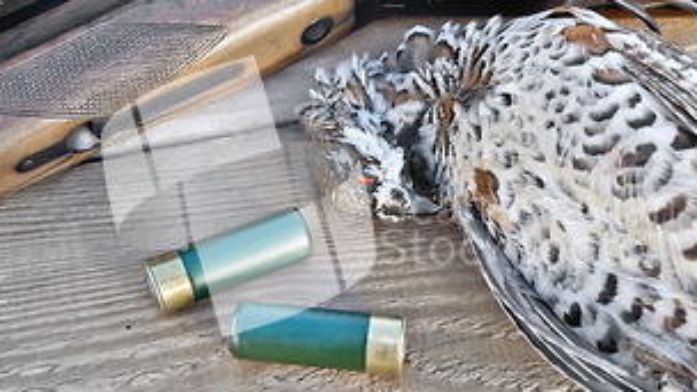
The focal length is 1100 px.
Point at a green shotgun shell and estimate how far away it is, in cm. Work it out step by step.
Position in the image: (319, 338)
Edge pixels: (235, 328), (402, 347)
Span in pixels = sqrt((402 - 235)^2 + (347 - 328)^2) = 168 px
Actual span: about 5.7 cm
Distance from the camera = focal length * actual span / span in pixels = 1100 * 5.7 / 168 = 37.3 cm
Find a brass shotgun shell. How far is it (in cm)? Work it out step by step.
Position in the image: (228, 260)
Edge pixels: (150, 287), (308, 228)
Span in pixels = sqrt((308 - 150)^2 + (287 - 228)^2) = 169 px
Actual span: about 6.0 cm
Distance from the camera = focal length * actual span / span in pixels = 1100 * 6.0 / 169 = 39.1 cm
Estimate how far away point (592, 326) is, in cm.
37.4
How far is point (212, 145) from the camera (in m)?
0.444
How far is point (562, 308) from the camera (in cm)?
38.1
